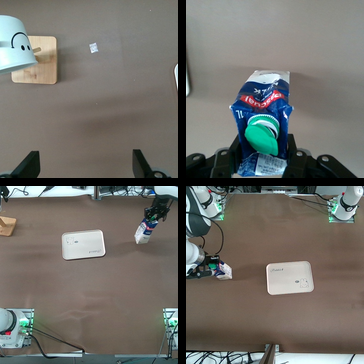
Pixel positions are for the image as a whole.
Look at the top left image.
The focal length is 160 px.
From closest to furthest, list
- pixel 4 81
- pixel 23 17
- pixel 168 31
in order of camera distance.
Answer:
pixel 168 31
pixel 23 17
pixel 4 81

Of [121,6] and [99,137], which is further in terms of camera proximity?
[99,137]

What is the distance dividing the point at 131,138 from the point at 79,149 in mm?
195

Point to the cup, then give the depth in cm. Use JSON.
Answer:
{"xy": [4, 43], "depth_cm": 26.9}

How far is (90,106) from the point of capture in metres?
0.56

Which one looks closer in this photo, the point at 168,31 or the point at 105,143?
the point at 168,31

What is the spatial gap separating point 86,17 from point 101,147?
0.45 meters

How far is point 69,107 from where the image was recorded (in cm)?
56.6

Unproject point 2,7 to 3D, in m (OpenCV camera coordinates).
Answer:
(-0.292, -0.274, 0.552)

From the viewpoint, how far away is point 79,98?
22.00 inches

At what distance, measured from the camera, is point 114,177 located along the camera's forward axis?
0.58 m

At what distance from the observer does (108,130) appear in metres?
0.56

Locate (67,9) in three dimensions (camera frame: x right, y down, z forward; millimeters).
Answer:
(-68, -260, 528)

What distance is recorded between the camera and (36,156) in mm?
143

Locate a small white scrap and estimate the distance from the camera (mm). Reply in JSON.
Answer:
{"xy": [94, 47], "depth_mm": 533}

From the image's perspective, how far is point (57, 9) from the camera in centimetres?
53.2

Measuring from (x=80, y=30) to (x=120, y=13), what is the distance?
140 millimetres

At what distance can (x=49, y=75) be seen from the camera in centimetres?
55.2

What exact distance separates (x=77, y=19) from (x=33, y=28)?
0.15m
